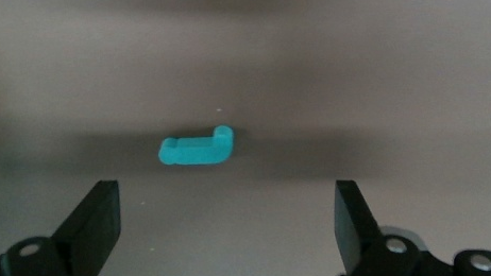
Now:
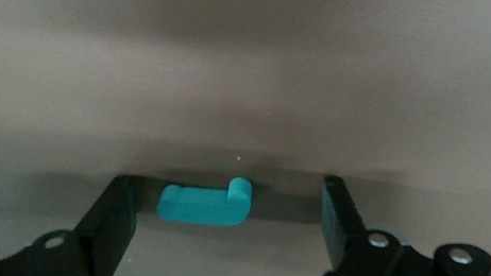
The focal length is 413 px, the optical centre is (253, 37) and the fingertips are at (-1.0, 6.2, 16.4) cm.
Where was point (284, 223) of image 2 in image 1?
[262, 157]
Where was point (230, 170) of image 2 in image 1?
[214, 118]
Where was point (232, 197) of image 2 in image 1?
[217, 141]
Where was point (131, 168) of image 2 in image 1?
[136, 123]
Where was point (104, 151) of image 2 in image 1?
[114, 108]
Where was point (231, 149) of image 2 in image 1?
[214, 102]
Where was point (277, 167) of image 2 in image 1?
[253, 115]
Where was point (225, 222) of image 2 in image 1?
[214, 160]
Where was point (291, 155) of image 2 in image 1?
[266, 106]
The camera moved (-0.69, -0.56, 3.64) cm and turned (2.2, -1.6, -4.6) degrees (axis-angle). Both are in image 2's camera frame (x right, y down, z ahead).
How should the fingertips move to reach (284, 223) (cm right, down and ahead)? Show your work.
Match in image 1: (262, 157)
Lens distortion: small
Without the rotation = (262, 157) rotated by (-2.2, 1.6, 4.6) degrees = (263, 175)
Parallax in y = 175 − 223 = -48 px
Pixels from centre = 175 − 37 = 138 px
Depth = (focal length × move down − pixels from centre × move ahead) ÷ parallax = (413 × (-0.56) − 138 × 3.64) ÷ (-48) = (-231.28 − 502.32) ÷ (-48) = -733.6 ÷ (-48) = 15.3 cm
Right of the camera = (x − centre x) × depth ÷ focal length = (284 − 253) × 15.3 ÷ 413 = 1.1 cm
Down from the camera = (y − centre y) × depth ÷ focal length = (223 − 37) × 15.3 ÷ 413 = 6.9 cm
From the fingertips = (right, down, depth) − fingertips = (1.1, 6.9, 15.3) − (-1.0, 6.2, 16.4) = (2.1, 0.7, -1.1) cm
Would the fingertips close on that exact spot? maybe
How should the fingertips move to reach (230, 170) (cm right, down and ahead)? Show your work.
Match in image 1: (214, 118)
Lens distortion: small
Without the rotation = (214, 118) rotated by (-2.2, 1.6, 4.6) degrees = (218, 131)
Parallax in y = 131 − 170 = -39 px
Pixels from centre = 131 − 37 = 94 px
Depth = (focal length × move down − pixels from centre × move ahead) ÷ parallax = (413 × (-0.56) − 94 × 3.64) ÷ (-39) = (-231.28 − 342.16) ÷ (-39) = -573.44 ÷ (-39) = 14.7 cm
Right of the camera = (x − centre x) × depth ÷ focal length = (230 − 253) × 14.7 ÷ 413 = -0.8 cm
Down from the camera = (y − centre y) × depth ÷ focal length = (170 − 37) × 14.7 ÷ 413 = 4.7 cm
From the fingertips = (right, down, depth) − fingertips = (-0.8, 4.7, 14.7) − (-1.0, 6.2, 16.4) = (0.2, -1.5, -1.7) cm
Would the fingertips close on that exact spot? maybe
